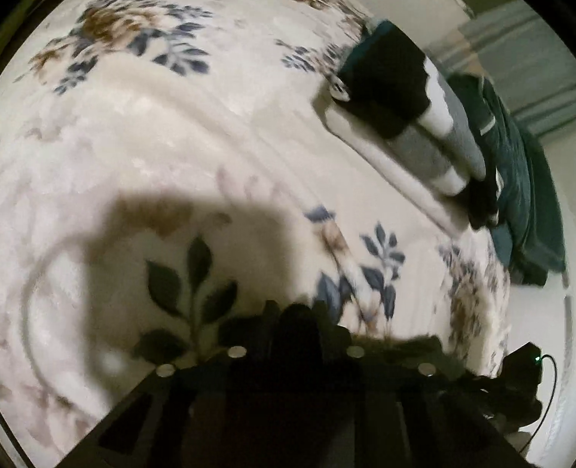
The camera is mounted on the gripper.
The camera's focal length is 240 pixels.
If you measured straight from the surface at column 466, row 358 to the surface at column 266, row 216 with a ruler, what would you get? ~434mm
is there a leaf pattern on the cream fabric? Yes, dark leaves.
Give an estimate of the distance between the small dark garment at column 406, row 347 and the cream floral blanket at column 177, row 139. ~260mm
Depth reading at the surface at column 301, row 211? ~169mm
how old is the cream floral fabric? Can't tell its age from a photo.
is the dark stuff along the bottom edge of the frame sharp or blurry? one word Blurry
